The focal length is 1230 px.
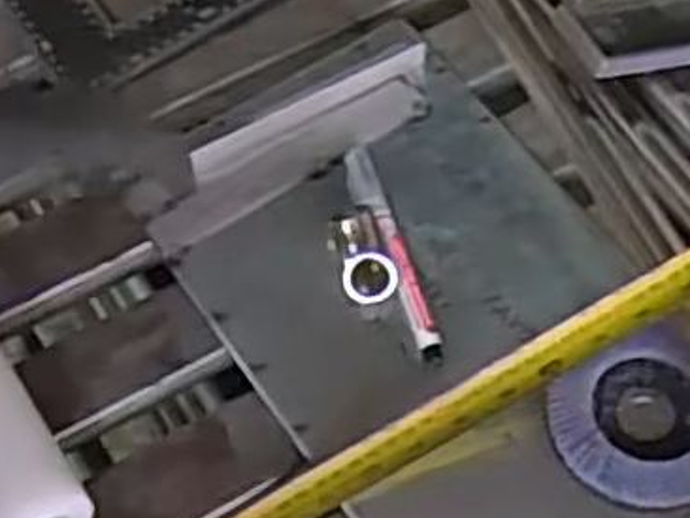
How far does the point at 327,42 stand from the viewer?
2.362 feet

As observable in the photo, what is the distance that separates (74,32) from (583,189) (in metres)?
0.310

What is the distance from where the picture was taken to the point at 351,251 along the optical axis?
0.624 meters

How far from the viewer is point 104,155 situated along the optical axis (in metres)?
0.670

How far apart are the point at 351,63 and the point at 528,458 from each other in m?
0.251

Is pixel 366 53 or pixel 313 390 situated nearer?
pixel 313 390

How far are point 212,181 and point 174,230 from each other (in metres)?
0.034

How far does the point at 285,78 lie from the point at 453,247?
0.142 metres

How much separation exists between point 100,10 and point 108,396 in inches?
9.55

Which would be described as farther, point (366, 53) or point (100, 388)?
point (366, 53)

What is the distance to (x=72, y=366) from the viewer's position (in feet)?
2.087

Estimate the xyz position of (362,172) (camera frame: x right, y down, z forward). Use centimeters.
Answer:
(1.0, -4.7, 67.0)

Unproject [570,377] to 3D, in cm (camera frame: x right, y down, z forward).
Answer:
(11.1, 5.8, 60.1)

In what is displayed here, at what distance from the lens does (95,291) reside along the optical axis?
2.182ft

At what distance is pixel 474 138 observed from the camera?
68.9cm

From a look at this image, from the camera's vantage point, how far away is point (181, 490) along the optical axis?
0.592 metres

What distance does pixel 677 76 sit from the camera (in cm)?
68.1

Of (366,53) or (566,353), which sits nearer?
(566,353)

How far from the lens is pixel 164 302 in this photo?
2.112 feet

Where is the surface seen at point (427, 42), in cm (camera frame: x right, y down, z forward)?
(4.8, -12.7, 72.0)

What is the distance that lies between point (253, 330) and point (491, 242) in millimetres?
135
